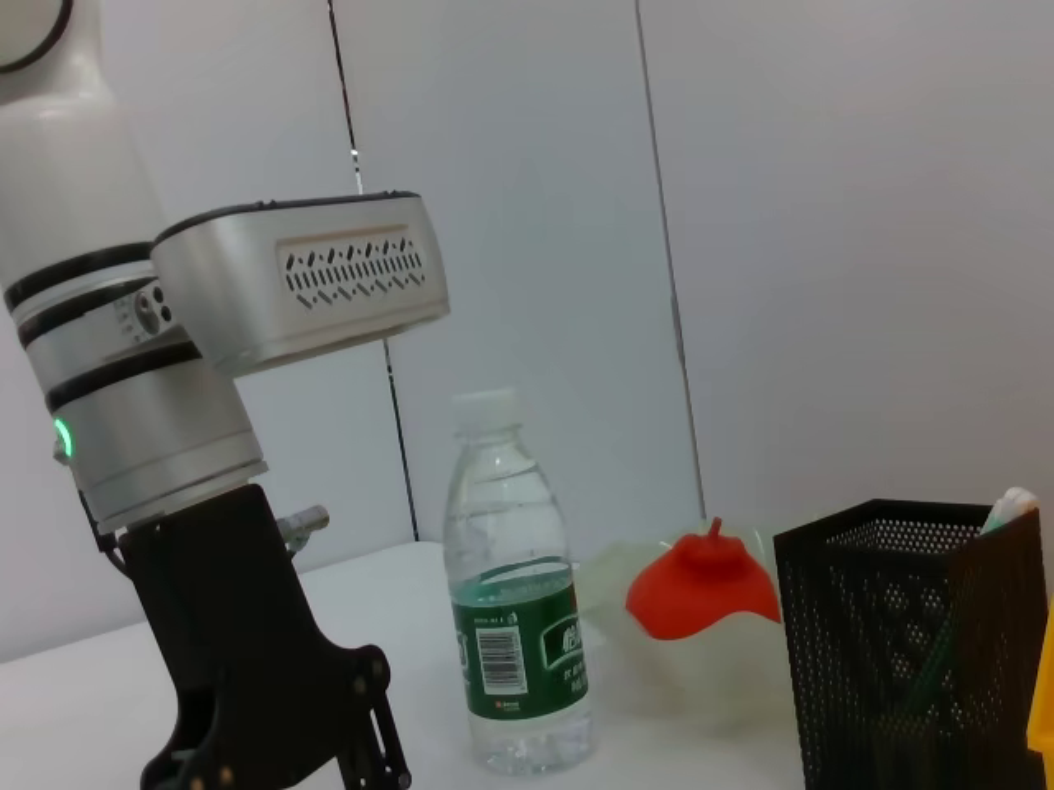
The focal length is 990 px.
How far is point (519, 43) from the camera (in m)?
0.793
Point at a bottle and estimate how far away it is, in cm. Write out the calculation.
Location: (511, 580)
Edges: (449, 592), (570, 574)
Span in the image = √((570 - 449)² + (592 - 574)²) = 122 px
Actual span ≈ 5.7 cm
Distance from the camera = focal length · actual span / span in the image = 990 · 5.7 / 122 = 46.3 cm
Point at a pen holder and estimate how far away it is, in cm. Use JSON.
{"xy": [916, 616], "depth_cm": 34.7}
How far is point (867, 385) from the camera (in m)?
0.602
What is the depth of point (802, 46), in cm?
59.8
